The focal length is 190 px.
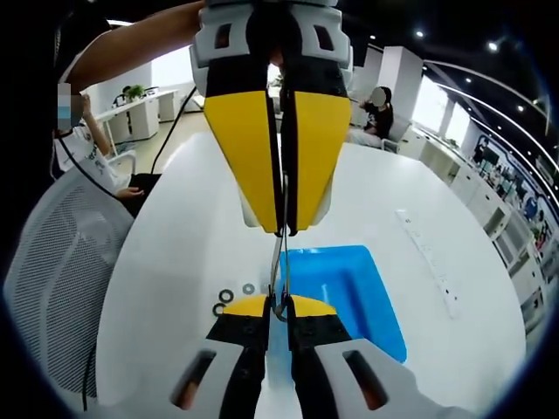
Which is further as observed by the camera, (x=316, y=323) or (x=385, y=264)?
(x=385, y=264)

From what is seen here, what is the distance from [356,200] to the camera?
0.406 m

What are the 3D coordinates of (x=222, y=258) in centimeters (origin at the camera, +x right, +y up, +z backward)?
(-8.5, -6.5, -25.0)

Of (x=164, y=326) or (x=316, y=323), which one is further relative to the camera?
(x=164, y=326)

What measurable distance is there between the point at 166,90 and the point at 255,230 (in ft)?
15.651

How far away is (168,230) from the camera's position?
27.0cm

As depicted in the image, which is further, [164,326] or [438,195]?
[438,195]

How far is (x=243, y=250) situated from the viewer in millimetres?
266

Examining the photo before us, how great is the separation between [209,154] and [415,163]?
3.141ft

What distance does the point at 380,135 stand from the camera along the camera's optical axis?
1766 millimetres

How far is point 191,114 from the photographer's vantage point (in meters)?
3.625

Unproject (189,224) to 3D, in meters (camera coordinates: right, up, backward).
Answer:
(-0.156, -0.020, -0.287)

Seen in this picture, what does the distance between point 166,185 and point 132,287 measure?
0.817ft

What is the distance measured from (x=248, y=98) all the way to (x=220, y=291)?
22.3 centimetres

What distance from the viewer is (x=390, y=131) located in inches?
70.35

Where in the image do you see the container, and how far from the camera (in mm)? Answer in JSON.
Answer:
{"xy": [349, 297], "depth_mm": 224}

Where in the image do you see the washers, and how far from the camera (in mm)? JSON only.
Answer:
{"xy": [228, 297], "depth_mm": 209}

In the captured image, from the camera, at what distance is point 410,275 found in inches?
10.29

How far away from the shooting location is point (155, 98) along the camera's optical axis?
2.267 m
